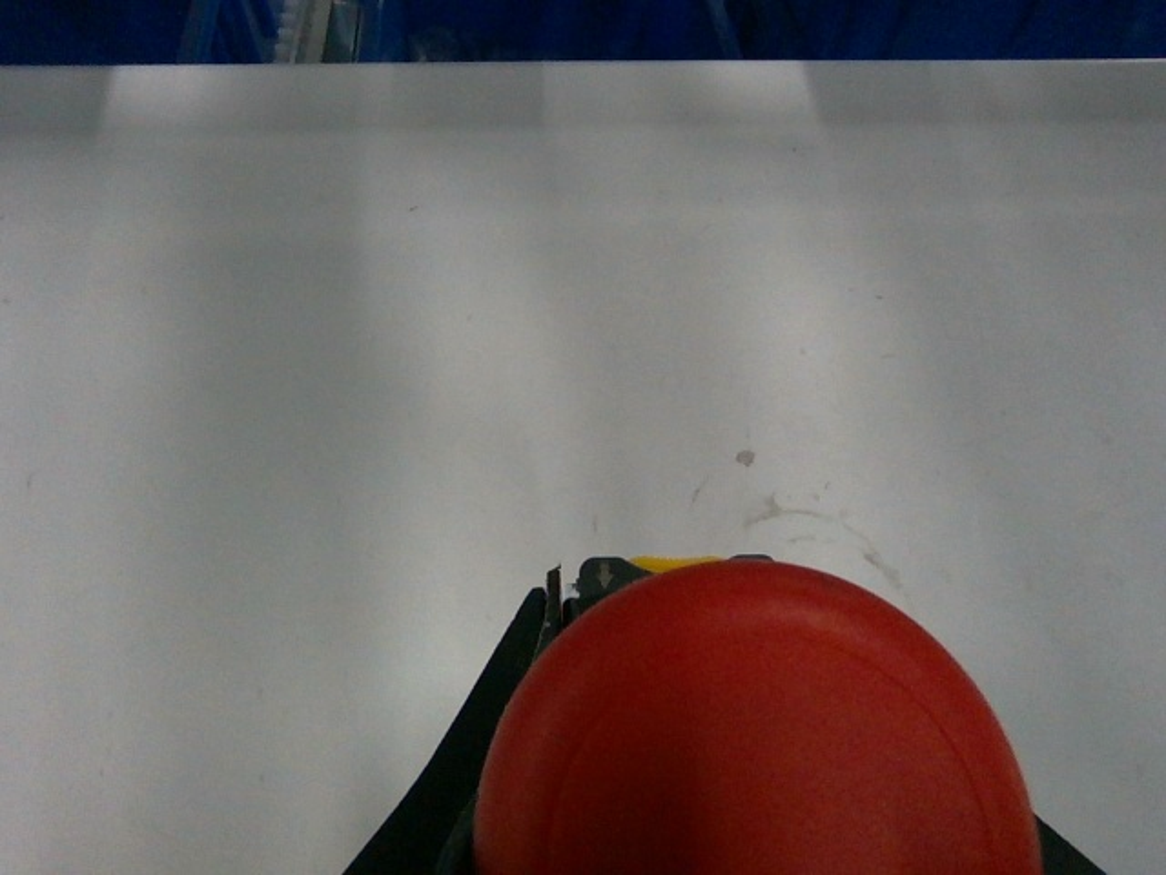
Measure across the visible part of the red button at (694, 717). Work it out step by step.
Physical span ≈ 4.3 cm
Opposite edges: (501, 717), (995, 717)
Span in the image = 995 - 501 = 494 px
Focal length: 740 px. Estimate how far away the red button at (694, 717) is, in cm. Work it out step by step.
Depth = focal length × physical span / span in the image = 740 × 4.3 / 494 = 6.4 cm
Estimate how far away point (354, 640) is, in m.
0.196
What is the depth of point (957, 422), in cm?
23.6
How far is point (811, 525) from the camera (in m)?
0.219
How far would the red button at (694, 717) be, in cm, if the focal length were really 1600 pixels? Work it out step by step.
Depth = focal length × physical span / span in the image = 1600 × 4.3 / 494 = 13.9 cm
